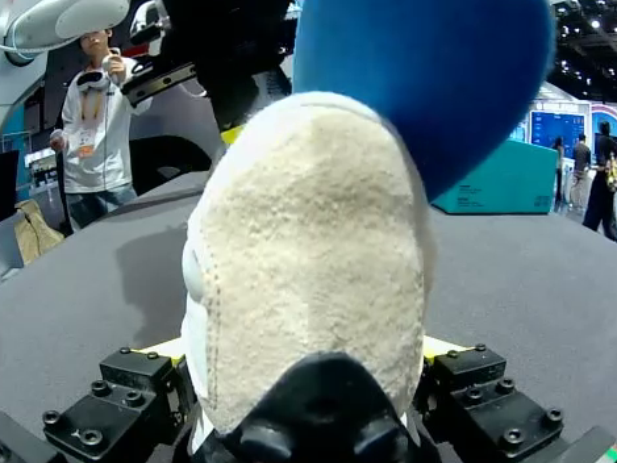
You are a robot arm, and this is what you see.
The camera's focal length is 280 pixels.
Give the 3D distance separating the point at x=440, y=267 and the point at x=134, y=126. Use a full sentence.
The distance of the point at x=440, y=267 from the point at x=134, y=126 is about 2.913 metres.

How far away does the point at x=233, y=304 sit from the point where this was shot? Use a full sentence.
In this image, the depth of the point at x=233, y=304 is roughly 0.052 metres.

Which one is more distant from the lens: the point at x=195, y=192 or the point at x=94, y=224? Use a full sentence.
Checking the point at x=195, y=192 against the point at x=94, y=224, the farther from the camera turns out to be the point at x=195, y=192.

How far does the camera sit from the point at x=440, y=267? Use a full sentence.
The scene depth at the point at x=440, y=267 is 0.246 metres.

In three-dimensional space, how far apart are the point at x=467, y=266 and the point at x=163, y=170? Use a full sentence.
In the real scene, the point at x=467, y=266 and the point at x=163, y=170 are separated by 2.677 metres, point to point.

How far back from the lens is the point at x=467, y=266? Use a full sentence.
From where the picture was taken, the point at x=467, y=266 is about 0.245 metres away.

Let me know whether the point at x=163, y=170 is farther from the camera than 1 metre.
yes

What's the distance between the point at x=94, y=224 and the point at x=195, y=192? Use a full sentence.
The distance of the point at x=94, y=224 from the point at x=195, y=192 is about 0.247 metres.

